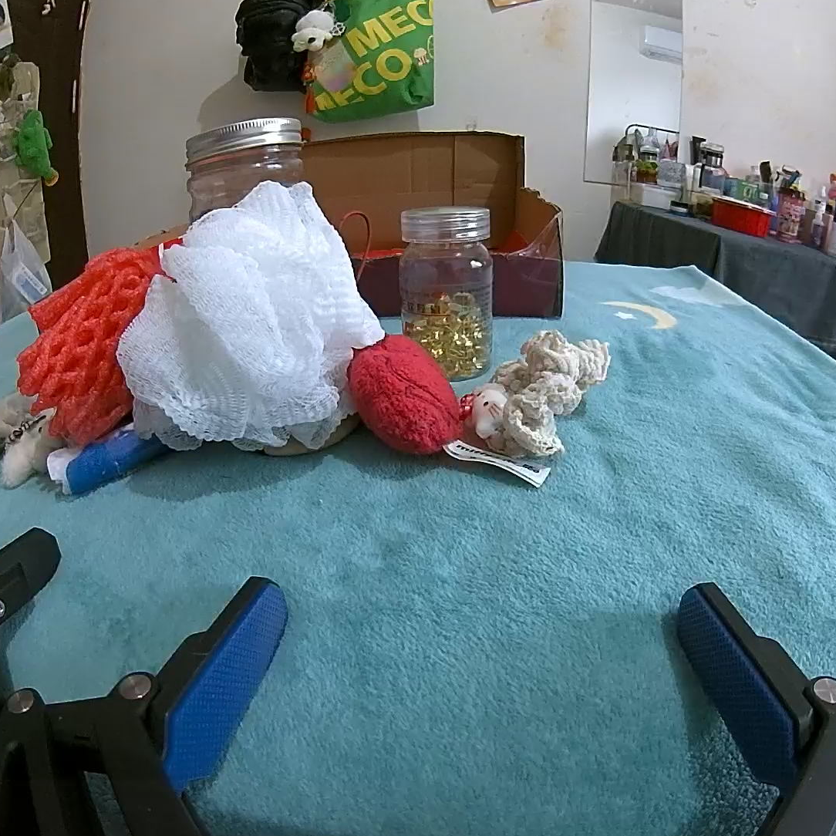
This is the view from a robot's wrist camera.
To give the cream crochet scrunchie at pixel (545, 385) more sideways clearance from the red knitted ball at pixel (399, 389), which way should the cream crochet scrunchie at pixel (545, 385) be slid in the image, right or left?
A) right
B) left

A

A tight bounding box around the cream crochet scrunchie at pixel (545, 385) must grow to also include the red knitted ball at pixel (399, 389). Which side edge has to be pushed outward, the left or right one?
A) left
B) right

A

